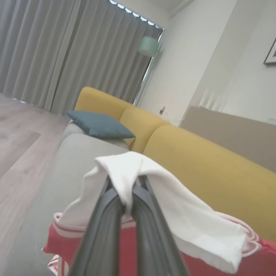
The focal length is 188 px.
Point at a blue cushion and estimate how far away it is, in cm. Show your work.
Position in the image: (100, 124)
Edge pixels: (68, 115), (135, 137)
Size in the image = √((135 - 68)² + (137 - 115)²) = 71 px
Actual size ≈ 61.7 cm
Depth = focal length · actual size / size in the image = 188 · 61.7 / 71 = 163.4 cm
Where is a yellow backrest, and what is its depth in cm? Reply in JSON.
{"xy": [244, 184], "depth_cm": 63.2}
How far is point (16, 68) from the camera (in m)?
3.035
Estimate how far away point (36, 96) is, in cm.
319.1
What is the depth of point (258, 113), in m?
1.328
